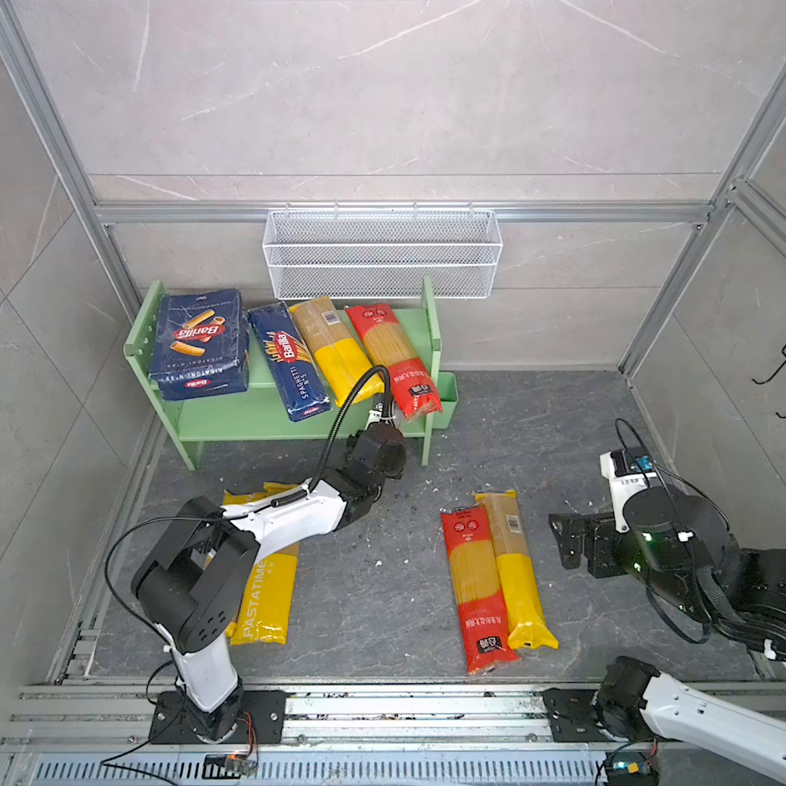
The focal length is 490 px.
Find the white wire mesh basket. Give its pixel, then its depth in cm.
(302, 263), 95.2 cm
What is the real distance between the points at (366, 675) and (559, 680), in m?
0.317
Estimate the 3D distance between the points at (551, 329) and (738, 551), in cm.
81.0
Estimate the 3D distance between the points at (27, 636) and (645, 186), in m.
1.334
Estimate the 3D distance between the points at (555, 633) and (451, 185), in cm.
81.9
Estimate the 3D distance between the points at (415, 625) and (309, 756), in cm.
25.0
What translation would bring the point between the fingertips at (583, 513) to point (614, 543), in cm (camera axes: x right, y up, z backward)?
-1.0, -1.1, 10.3
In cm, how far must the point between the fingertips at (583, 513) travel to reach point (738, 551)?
21.4
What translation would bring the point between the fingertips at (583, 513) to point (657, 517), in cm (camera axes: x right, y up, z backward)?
-2.6, 4.1, 21.4
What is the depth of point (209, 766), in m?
0.738
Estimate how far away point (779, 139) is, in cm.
82.2
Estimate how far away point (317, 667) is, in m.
0.799
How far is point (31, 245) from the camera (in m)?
0.795
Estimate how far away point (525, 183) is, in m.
0.903
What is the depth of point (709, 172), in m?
0.895
